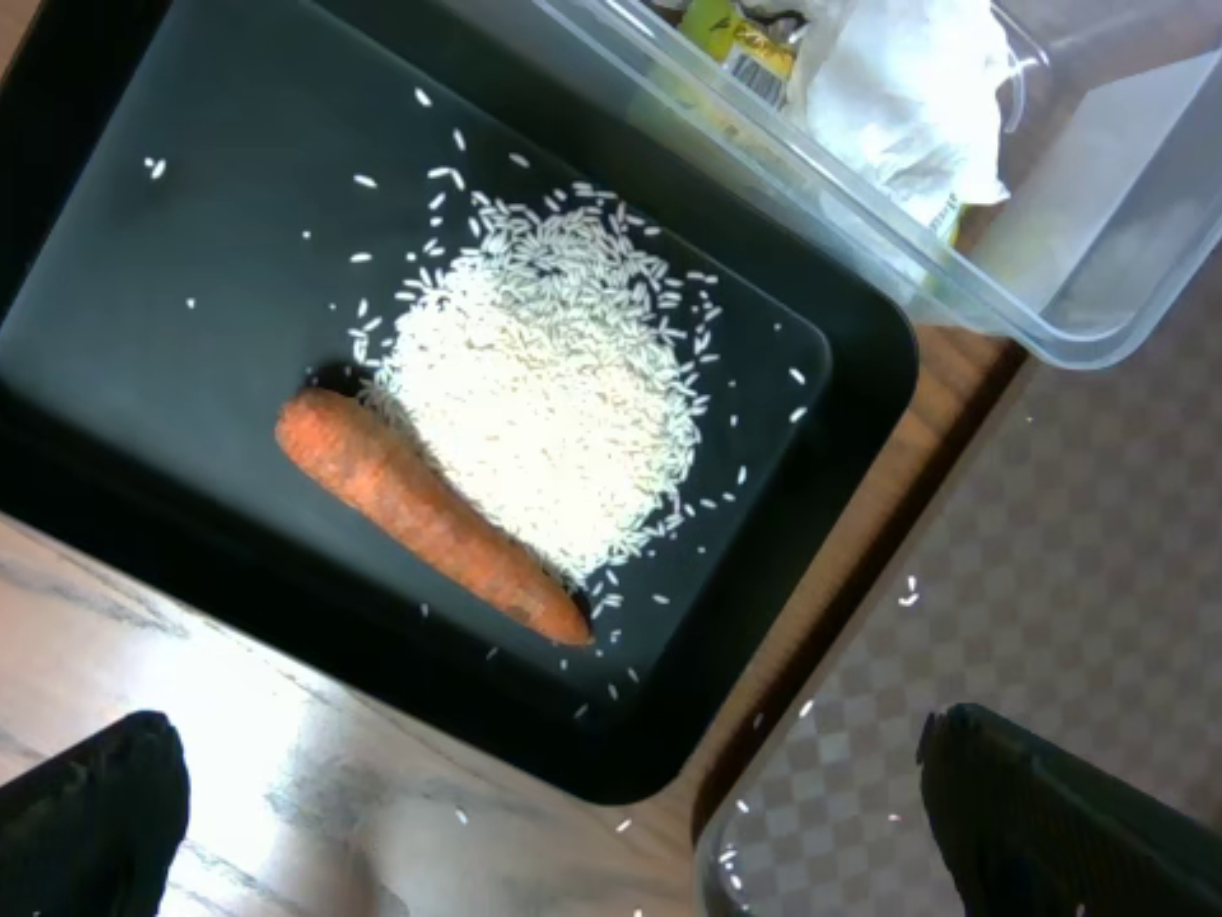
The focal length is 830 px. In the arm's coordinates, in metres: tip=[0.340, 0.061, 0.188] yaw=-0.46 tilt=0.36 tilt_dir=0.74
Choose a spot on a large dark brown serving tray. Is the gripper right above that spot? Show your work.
Large dark brown serving tray: at (70, 393)
Going straight down, the gripper lands at: (469, 490)
Error right in the picture ≈ -0.130 m
Error up in the picture ≈ 0.031 m
Picture right, in the arm's axes = (cos(yaw), sin(yaw)) = (cos(-0.46), sin(-0.46)) = (0.896, -0.444)
Picture up, in the arm's axes = (-sin(yaw), cos(yaw)) = (0.444, 0.896)
Move = error right × picture right + error up × picture up = -0.130 × (0.896, -0.444) + 0.031 × (0.444, 0.896) = (-0.103, 0.085) m
Goal = tip + move = (0.340, 0.061) + (-0.103, 0.085) = (0.237, 0.146) m
Length of the move = √((-0.103)² + 0.085²) = 0.134 m
Lined up (within 0.02 m)? 0.134 ≥ 0.02, so no
